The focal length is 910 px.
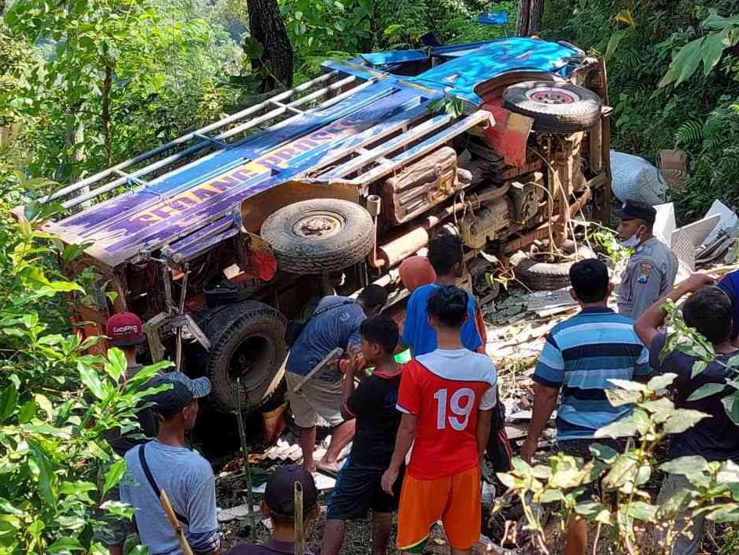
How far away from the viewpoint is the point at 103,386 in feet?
10.5

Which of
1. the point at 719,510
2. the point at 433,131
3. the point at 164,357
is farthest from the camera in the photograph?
the point at 433,131

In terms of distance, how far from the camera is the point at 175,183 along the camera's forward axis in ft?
24.6

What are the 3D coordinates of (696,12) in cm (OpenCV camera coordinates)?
(399, -324, 1108)

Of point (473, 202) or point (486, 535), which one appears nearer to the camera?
point (486, 535)

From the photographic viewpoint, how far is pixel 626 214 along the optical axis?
18.7 feet

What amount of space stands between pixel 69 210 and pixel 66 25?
4405 mm

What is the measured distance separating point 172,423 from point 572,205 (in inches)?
239

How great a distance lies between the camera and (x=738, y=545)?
177 inches

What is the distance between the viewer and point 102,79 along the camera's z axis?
11779 millimetres

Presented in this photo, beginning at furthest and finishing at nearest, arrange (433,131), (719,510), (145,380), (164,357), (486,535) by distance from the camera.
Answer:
(433,131) > (164,357) > (486,535) > (145,380) > (719,510)

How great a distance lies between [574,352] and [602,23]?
9747 mm

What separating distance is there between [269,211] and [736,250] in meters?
3.99

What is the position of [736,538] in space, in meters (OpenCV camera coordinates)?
(1.84, 1.31, 4.56)

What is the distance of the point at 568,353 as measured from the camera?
442 cm

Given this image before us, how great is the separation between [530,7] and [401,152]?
6.22m

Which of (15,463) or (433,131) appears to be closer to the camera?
(15,463)

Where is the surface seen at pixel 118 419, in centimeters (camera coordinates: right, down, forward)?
(-92, 52, 331)

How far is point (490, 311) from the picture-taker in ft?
28.2

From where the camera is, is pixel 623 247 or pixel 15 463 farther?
pixel 623 247

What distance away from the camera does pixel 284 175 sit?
741cm

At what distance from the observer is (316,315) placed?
618cm

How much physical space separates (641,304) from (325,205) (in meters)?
2.56
